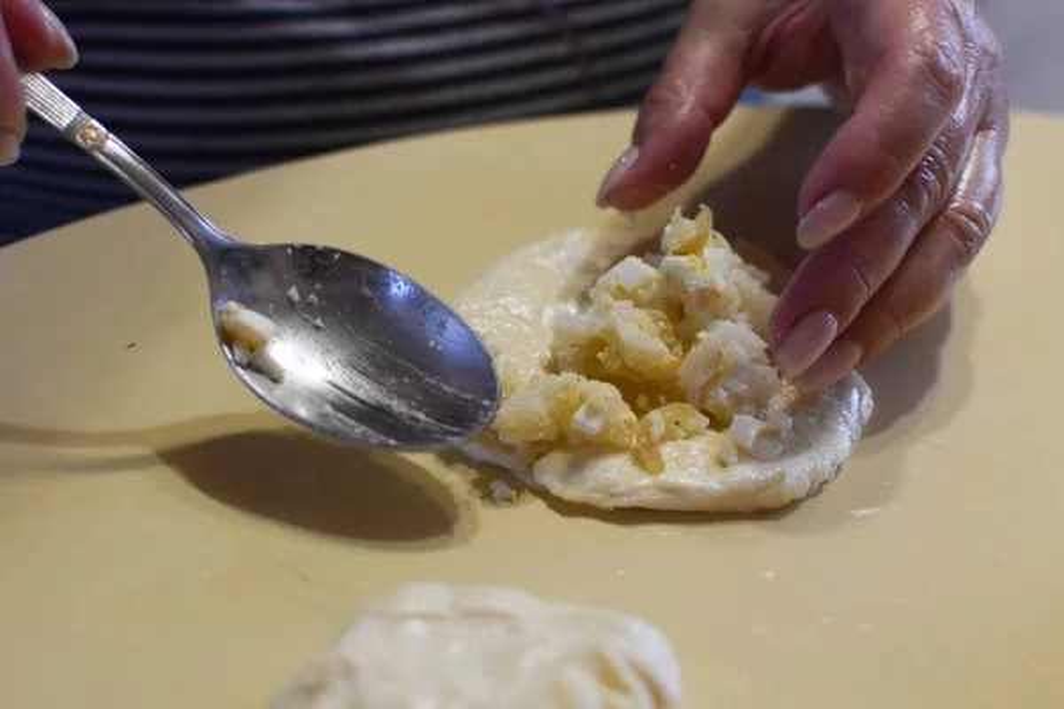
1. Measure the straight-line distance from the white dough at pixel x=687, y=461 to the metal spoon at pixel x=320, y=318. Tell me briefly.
It comes to 7.5 cm.
